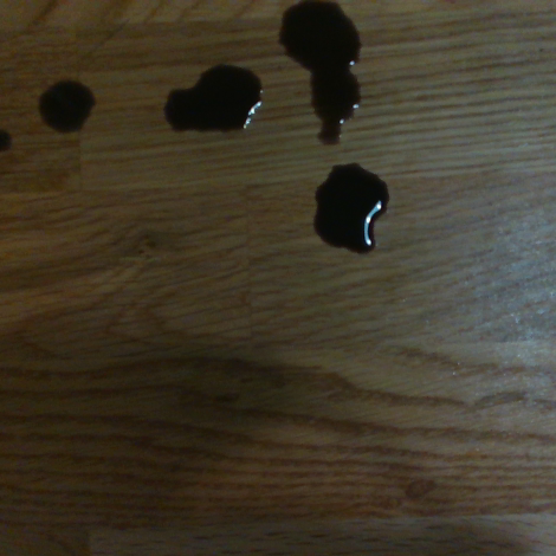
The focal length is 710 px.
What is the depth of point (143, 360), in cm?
22.8
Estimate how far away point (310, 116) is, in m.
0.231
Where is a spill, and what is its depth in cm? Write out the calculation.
Pixel: (225, 99)
Edge pixels: (168, 98), (260, 98)
Apparent size = 260 - 168 = 92 px
True size ≈ 3.0 cm
Distance = focal length · true size / apparent size = 710 · 3.0 / 92 = 23.2 cm
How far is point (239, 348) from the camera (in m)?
0.228
